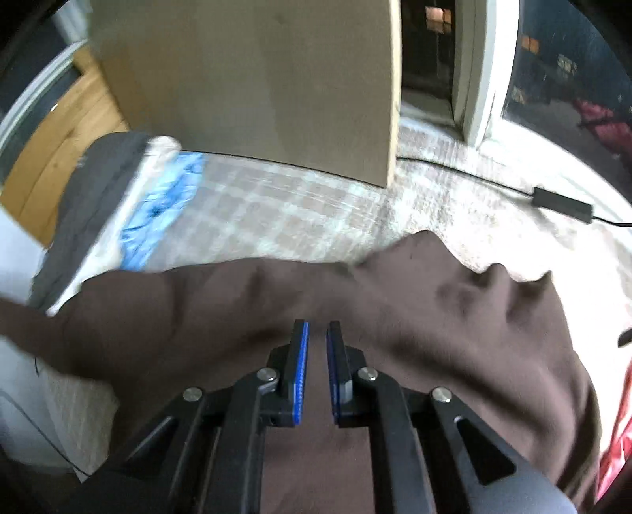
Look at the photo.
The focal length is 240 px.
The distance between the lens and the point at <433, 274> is 17 centimeters.
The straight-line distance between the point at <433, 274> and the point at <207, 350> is 19 centimeters.
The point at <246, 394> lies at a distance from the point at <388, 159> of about 20 centimeters.
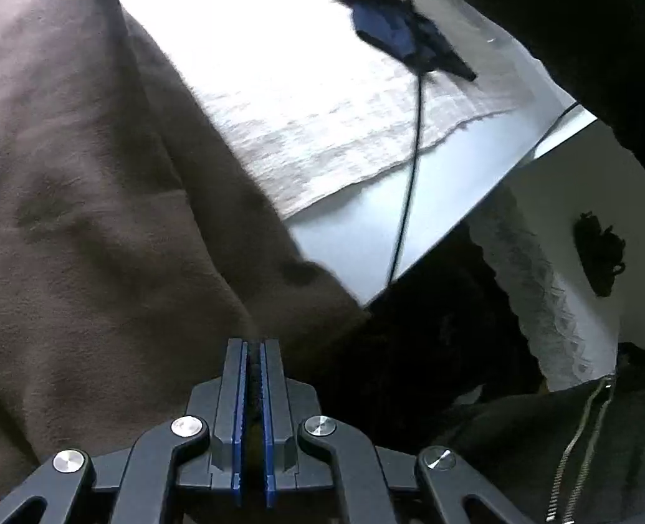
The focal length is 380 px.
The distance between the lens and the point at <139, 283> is 14 centimeters.
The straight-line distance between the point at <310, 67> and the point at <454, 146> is 19 centimeters.
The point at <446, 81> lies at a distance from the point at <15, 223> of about 51 centimeters.
